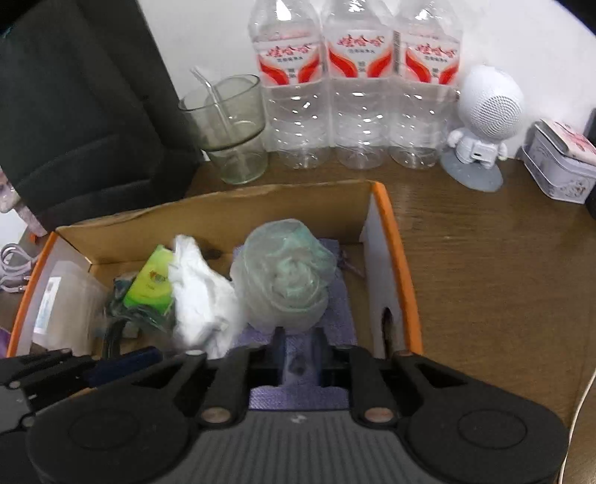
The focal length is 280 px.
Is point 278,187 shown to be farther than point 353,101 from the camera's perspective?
No

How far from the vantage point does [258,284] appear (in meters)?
0.149

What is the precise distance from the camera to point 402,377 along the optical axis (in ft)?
0.251

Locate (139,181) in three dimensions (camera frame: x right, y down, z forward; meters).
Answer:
(-0.161, -0.087, 0.235)

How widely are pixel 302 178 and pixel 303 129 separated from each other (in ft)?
0.181

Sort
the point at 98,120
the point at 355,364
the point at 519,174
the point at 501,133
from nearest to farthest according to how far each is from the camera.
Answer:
1. the point at 355,364
2. the point at 98,120
3. the point at 501,133
4. the point at 519,174

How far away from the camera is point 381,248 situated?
16.8cm

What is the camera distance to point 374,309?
0.609 feet

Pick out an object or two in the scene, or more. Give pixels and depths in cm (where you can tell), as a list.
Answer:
- straw (227,127): 23.5 cm
- white robot-shaped speaker (484,119): 19.2 cm
- clear green-tinted bag (287,276)
- small tin (563,168)
- black chair (82,101)
- purple cloth (298,395): 16.5 cm

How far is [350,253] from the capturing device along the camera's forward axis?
220 millimetres

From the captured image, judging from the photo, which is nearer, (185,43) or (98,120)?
(98,120)

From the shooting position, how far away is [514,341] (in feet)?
0.552

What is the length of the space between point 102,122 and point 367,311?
0.898 feet

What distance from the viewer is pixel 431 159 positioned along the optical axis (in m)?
0.276

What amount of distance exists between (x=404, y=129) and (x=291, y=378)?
0.262 m

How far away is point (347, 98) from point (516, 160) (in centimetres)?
26.5

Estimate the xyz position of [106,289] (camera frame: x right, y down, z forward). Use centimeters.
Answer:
(-19.8, 2.1, 23.3)

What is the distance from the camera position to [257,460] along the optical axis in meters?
0.043
